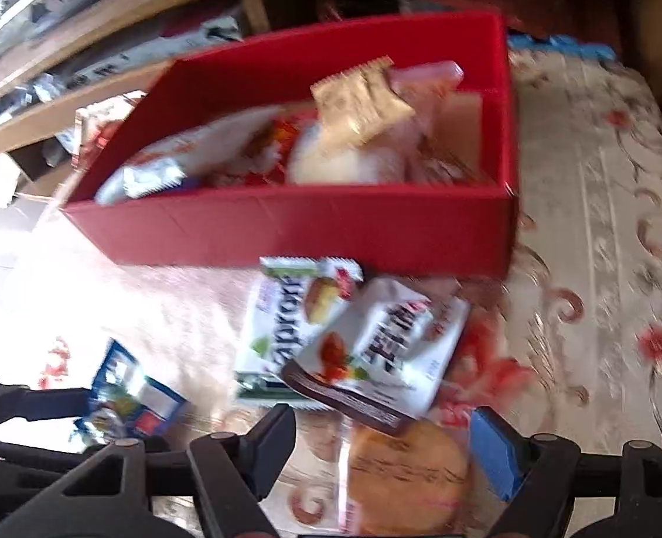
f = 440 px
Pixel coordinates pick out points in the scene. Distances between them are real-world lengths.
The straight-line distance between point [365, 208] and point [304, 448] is 11.8 cm.
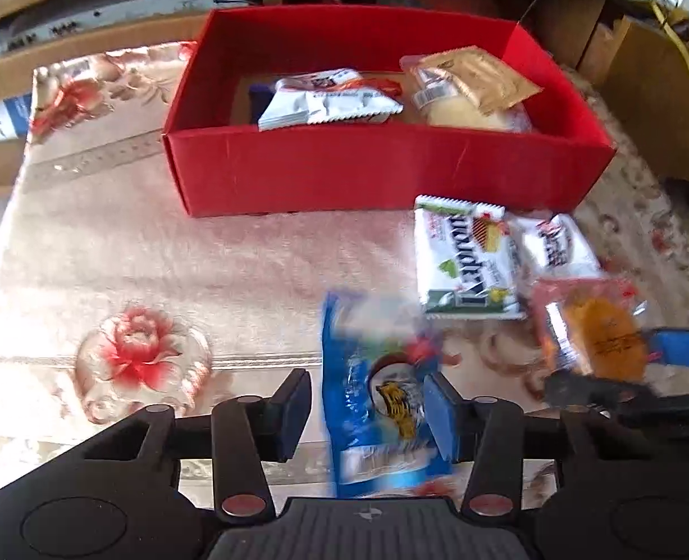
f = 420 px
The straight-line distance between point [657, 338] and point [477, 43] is 31.2 cm.
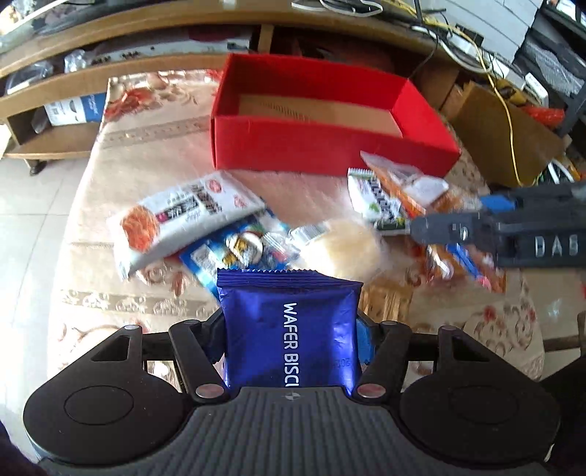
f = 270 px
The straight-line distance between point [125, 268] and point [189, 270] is 5.5 cm.
